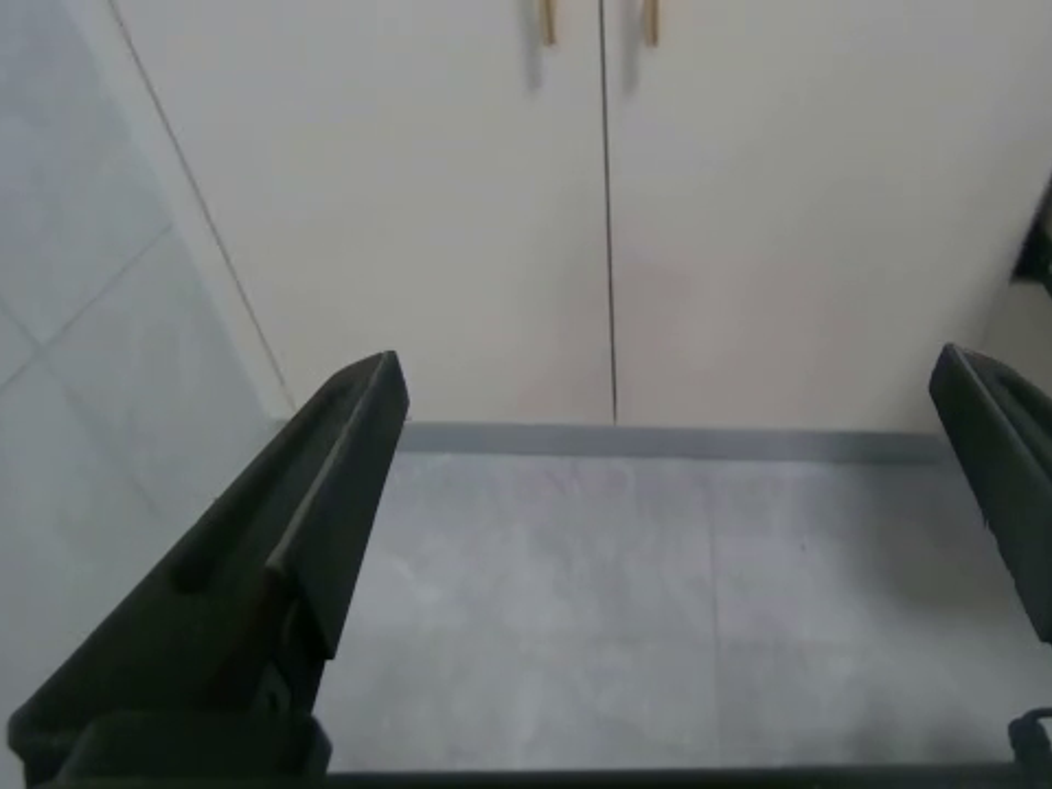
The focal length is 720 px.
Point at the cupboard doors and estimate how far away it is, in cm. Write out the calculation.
Position in the image: (801, 198)
Endpoints: (610, 214), (1031, 214)
Size in the image = 1031 - 610 = 421 px
Actual size: about 41.2 cm
Depth = focal length * actual size / size in the image = 720 * 41.2 / 421 = 70.5 cm
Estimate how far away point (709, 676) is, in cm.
78.6
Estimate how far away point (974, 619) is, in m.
0.831
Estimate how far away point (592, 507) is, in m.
0.967
